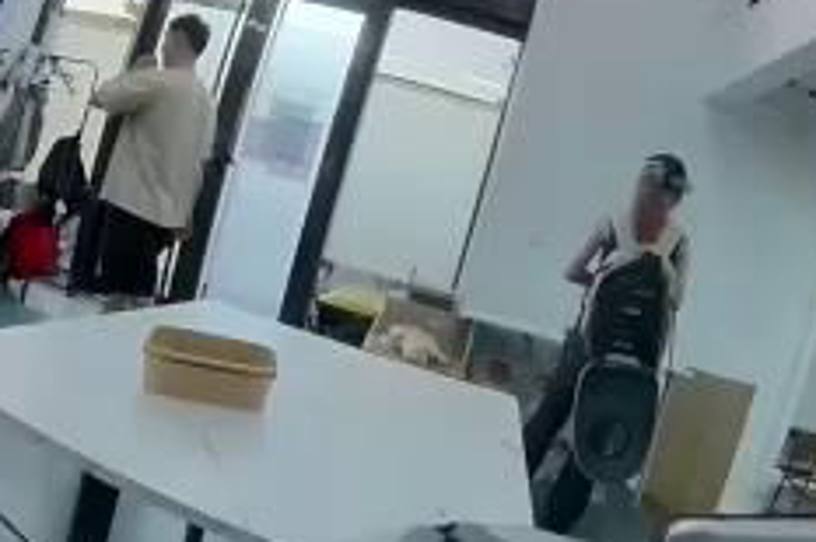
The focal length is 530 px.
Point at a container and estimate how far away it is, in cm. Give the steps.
Position in the image: (211, 368)
Opposite edges: (146, 356), (270, 381)
Size in the image = sqrt((270 - 146)^2 + (381 - 356)^2) = 126 px
Physical size: about 14.5 cm
Depth = focal length * physical size / size in the image = 530 * 14.5 / 126 = 61.0 cm
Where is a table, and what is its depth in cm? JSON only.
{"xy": [348, 466], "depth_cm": 54.2}
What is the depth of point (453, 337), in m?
2.619
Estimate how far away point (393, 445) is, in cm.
63.1
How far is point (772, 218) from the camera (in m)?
2.948
